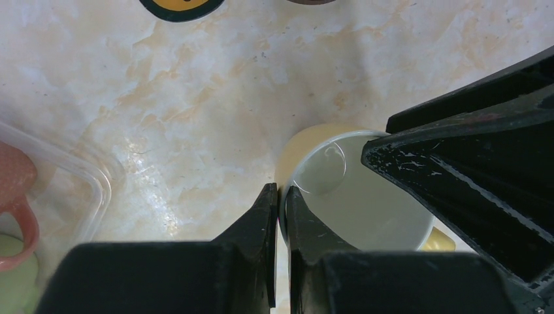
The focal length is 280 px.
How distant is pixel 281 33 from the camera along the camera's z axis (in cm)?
22.3

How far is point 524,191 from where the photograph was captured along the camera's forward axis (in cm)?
9.4

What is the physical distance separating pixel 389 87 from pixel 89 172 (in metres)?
0.264

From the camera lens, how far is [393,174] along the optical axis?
0.132m

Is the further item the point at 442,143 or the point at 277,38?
the point at 277,38

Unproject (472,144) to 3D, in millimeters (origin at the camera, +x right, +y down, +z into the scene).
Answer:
(67, -5, 99)

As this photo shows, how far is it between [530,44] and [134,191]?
0.368m

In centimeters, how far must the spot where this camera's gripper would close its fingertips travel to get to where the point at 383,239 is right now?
6.6

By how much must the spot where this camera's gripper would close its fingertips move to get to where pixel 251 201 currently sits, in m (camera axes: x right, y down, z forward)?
(-0.027, 0.021, 0.105)

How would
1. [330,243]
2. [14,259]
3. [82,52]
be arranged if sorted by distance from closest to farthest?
1. [330,243]
2. [14,259]
3. [82,52]

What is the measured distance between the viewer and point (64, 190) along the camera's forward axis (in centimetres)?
23.5

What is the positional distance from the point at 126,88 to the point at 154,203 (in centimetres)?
9.9

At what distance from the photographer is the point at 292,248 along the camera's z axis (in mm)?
70

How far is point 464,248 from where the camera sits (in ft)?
0.940

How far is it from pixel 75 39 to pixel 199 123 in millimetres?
109

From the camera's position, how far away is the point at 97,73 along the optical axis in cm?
21.6

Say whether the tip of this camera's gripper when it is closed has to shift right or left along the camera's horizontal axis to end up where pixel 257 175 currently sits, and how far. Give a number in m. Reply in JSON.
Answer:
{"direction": "left", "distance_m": 0.021}

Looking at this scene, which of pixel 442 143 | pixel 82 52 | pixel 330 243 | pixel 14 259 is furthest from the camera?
pixel 82 52

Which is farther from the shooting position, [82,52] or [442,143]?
[82,52]

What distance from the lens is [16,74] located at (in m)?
0.211

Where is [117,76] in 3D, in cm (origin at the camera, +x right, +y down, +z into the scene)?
(-12.8, -6.3, 21.8)

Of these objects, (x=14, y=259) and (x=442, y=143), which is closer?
(x=442, y=143)

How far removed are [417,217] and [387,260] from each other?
0.136m

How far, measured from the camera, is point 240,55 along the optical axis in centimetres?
22.4

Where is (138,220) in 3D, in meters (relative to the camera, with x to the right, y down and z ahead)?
(-0.127, 0.056, 0.248)

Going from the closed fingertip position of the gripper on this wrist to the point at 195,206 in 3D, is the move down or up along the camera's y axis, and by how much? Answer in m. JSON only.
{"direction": "down", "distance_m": 0.024}

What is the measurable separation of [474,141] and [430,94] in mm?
169
